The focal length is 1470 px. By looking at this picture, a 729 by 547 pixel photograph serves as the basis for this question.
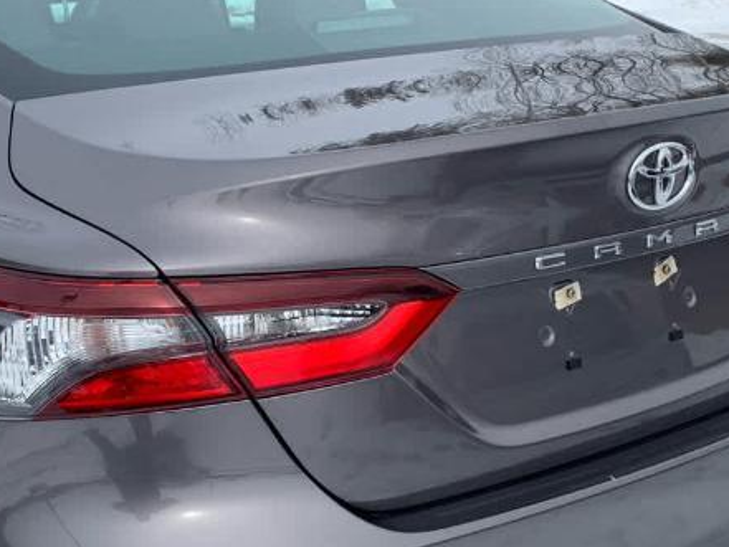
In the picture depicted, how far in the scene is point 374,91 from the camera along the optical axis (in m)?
2.17

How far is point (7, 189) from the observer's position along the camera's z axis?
1.90 metres

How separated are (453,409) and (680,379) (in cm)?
44

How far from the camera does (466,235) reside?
6.29 feet

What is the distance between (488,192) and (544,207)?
9 cm

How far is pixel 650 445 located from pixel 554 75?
22.6 inches

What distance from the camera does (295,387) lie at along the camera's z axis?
182cm

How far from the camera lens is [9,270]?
1795 mm

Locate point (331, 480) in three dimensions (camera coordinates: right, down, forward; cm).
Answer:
(-4, 26, 185)

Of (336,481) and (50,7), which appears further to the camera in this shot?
(50,7)

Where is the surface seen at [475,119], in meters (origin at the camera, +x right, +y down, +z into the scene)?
(0.15, -0.21, 2.05)

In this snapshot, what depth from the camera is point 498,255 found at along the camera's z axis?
1.94 metres

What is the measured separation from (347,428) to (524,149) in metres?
0.45

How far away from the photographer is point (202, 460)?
5.82ft

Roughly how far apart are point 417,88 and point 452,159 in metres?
0.28

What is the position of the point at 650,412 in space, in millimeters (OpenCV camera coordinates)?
(413, 203, 2180)

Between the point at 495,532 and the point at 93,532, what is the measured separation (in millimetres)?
542

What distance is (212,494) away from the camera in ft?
5.82

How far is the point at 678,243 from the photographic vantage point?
2165 millimetres
